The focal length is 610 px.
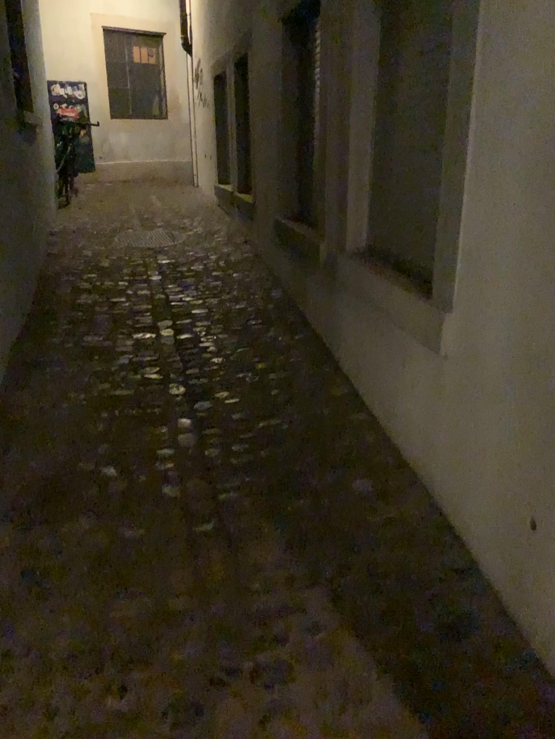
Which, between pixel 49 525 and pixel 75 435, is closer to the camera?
pixel 49 525

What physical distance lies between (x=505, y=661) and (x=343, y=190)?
6.95ft

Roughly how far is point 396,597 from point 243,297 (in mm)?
2682

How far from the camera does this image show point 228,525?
198 cm

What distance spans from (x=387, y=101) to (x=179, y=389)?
5.00 ft

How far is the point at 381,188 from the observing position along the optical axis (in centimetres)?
256

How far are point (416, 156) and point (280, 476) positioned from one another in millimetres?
1249

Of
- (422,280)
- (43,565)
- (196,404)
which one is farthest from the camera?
(196,404)

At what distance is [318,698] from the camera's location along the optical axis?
1.41 meters

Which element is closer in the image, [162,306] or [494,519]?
[494,519]

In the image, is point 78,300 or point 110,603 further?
point 78,300

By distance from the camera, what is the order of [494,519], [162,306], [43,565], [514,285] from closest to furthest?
[514,285] → [494,519] → [43,565] → [162,306]

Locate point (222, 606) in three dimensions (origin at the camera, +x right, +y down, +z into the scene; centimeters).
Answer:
(-15, 67, 167)

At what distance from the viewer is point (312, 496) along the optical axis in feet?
6.86

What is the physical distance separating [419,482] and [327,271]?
4.65 ft

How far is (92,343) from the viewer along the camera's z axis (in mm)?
3312

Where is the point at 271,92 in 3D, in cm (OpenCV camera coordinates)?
(-3, -176, 400)

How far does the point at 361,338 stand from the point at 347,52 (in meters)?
1.25

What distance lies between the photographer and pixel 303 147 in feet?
12.6

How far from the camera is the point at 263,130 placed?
13.6ft

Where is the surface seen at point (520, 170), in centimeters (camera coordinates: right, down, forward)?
(56, -44, 140)

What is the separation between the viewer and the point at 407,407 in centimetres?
222

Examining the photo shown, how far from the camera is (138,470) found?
2250 mm
